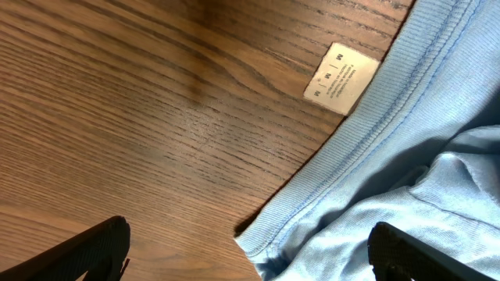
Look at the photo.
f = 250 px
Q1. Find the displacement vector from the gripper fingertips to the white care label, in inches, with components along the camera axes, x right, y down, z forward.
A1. 1.6, -2.5, 0.5

